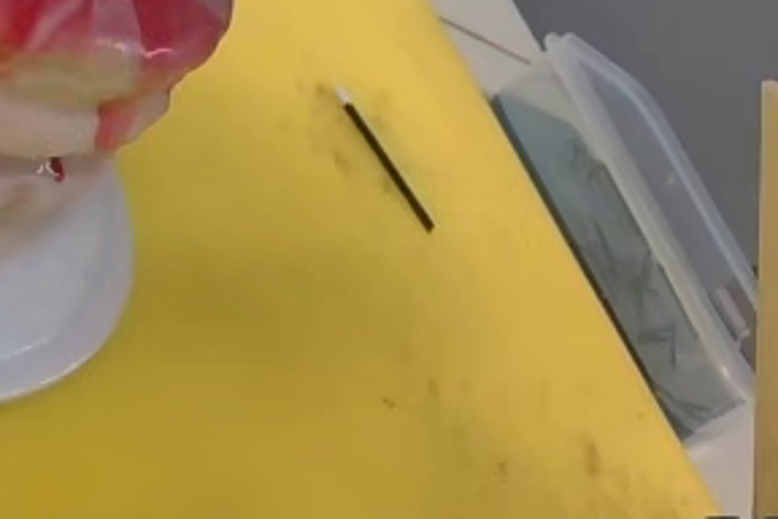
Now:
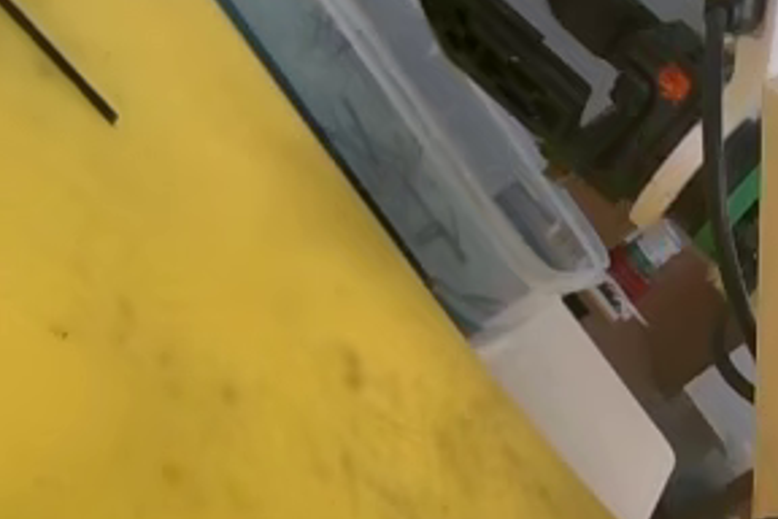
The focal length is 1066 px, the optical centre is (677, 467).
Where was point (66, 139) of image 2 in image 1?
[398, 243]
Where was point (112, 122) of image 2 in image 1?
[429, 230]
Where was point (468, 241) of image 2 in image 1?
[690, 353]
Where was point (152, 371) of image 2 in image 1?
[448, 442]
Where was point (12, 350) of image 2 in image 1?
[357, 413]
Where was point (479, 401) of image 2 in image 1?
[688, 498]
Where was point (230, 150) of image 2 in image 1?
[509, 258]
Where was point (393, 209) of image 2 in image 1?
[626, 318]
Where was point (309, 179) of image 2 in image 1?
[566, 287]
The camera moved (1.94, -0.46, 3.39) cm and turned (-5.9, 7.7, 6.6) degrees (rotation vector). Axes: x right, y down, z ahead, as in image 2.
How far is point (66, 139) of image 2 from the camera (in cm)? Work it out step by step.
Match in image 1: (398, 243)
Lens distortion: small
Corrected for the turn = (398, 243) rotated by (5.9, -7.7, -6.6) degrees = (196, 157)
Disparity in x = 196 - 66 = 130 px
Pixels from centre = 196 - 677 = -481 px
Depth = (focal length * move right - pixels from centre * move ahead) / disparity = (1066 * 1.94 - (-481) * 3.39) / 130 = (2068.04 - (-1630.59)) / 130 = 3698.63 / 130 = 28.5 cm
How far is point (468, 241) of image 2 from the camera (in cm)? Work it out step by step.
Match in image 1: (690, 353)
Lens distortion: small
Corrected for the turn = (690, 353) rotated by (5.9, -7.7, -6.6) degrees = (525, 247)
Disparity in x = 525 - 468 = 57 px
Pixels from centre = 525 - 677 = -152 px
Depth = (focal length * move right - pixels from centre * move ahead) / disparity = (1066 * 1.94 - (-152) * 3.39) / 57 = (2068.04 - (-515.28)) / 57 = 2583.32 / 57 = 45.3 cm
